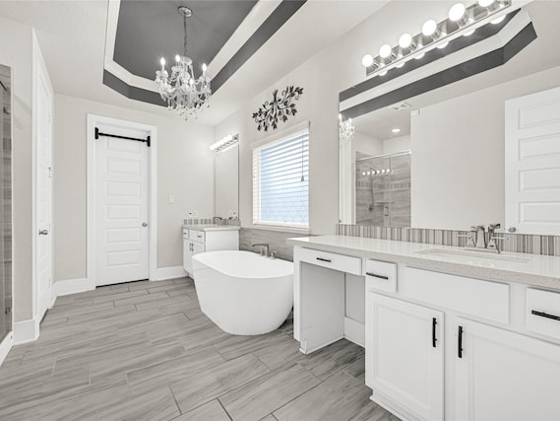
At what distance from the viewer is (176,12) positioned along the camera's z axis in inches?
96.2

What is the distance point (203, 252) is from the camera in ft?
11.8

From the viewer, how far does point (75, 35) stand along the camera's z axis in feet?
8.19

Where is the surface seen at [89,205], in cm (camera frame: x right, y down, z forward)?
(-252, -6, 381)

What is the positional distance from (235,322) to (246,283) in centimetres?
39

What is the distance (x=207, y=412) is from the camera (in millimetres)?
1478

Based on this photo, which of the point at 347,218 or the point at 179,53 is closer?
the point at 347,218

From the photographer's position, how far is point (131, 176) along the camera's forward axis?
13.8 ft

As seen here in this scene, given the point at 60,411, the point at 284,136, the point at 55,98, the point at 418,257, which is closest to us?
the point at 418,257

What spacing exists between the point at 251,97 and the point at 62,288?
3407mm

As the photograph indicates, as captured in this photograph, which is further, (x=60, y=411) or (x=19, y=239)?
(x=19, y=239)

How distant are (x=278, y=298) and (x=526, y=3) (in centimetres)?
238

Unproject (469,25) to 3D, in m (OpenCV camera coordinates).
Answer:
(1.09, -1.06, 1.55)

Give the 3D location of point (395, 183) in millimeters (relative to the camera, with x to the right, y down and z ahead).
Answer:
(823, -188, 1937)

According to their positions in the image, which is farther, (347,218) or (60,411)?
(347,218)

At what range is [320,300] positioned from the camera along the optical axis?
2.16 metres

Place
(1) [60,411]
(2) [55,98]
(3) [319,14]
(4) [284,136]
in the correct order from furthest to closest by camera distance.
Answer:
1. (2) [55,98]
2. (4) [284,136]
3. (3) [319,14]
4. (1) [60,411]

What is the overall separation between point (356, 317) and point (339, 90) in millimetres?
1921

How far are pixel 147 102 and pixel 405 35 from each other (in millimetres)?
3379

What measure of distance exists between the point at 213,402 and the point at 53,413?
0.82 metres

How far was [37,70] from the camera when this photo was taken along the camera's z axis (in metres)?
2.59

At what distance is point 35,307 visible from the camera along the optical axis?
2.47 meters

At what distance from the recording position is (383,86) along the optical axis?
2.05 metres
